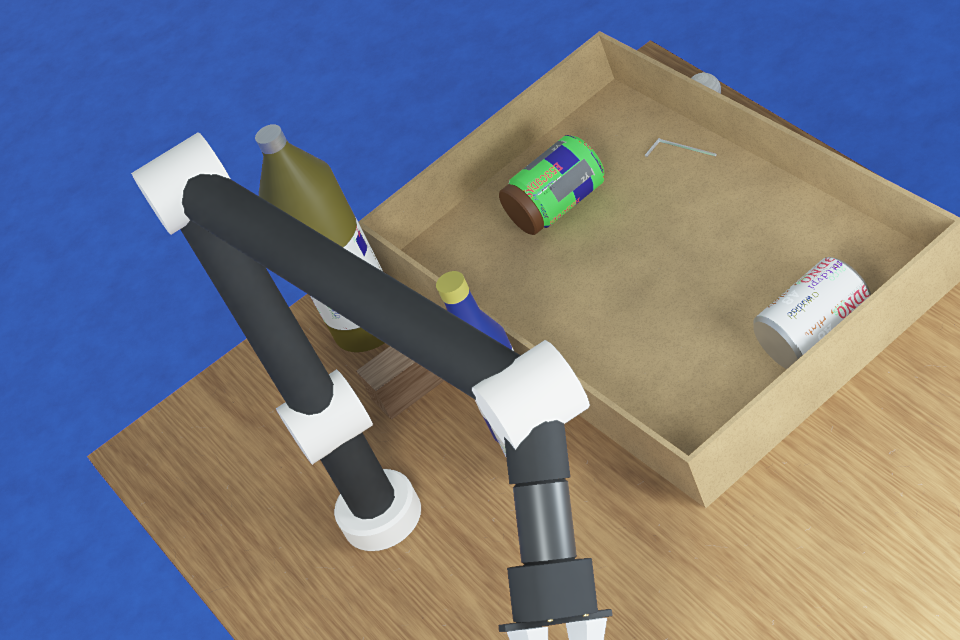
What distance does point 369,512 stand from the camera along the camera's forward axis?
2.09 metres

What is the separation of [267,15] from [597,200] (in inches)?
91.42

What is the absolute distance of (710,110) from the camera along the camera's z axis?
7.723ft

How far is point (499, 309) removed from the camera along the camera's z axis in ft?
7.53

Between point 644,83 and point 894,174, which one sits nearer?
point 644,83

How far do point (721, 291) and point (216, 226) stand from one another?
2.117 ft

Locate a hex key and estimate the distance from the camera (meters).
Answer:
(678, 145), 2.386 meters

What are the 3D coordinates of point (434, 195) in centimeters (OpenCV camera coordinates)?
(-5.6, -15.2, 241.6)

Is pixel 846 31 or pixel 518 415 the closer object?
pixel 518 415

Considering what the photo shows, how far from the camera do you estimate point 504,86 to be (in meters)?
4.08

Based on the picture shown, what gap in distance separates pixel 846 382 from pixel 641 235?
351 mm

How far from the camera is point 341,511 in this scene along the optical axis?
211.5 centimetres

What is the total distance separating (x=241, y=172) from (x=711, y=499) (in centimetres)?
233.2

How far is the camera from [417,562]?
81.89 inches

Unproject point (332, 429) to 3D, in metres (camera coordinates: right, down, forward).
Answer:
(-0.148, 0.110, 1.987)

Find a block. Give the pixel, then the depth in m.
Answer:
[396,381], 2.209 m

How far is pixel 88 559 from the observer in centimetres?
353.6

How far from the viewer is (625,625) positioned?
1942mm

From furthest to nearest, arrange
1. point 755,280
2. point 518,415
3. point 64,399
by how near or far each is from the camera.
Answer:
point 64,399 → point 755,280 → point 518,415
